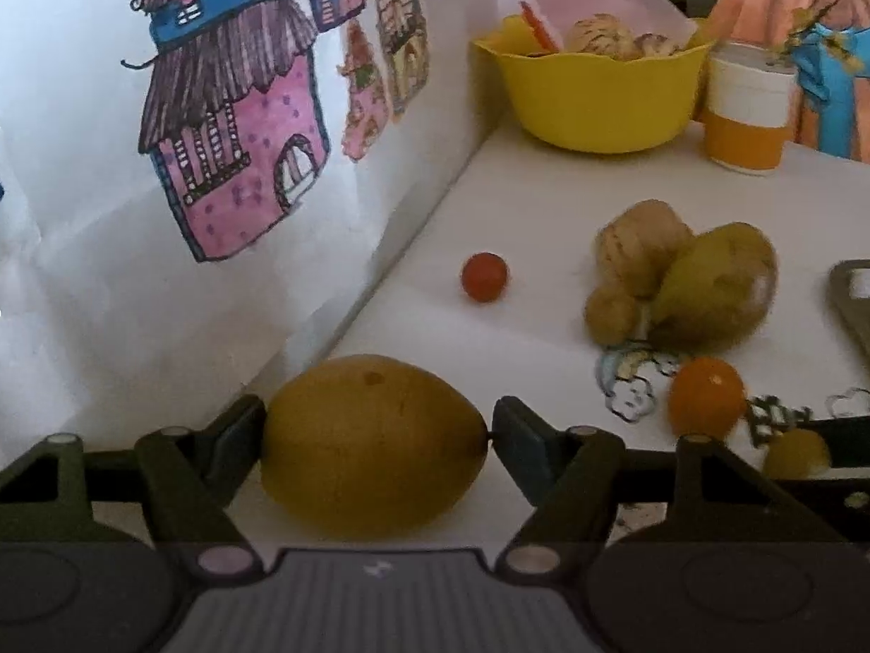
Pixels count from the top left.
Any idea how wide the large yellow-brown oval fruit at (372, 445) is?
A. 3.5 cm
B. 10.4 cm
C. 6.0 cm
C.

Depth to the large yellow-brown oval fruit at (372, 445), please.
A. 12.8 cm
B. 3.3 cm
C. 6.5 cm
A.

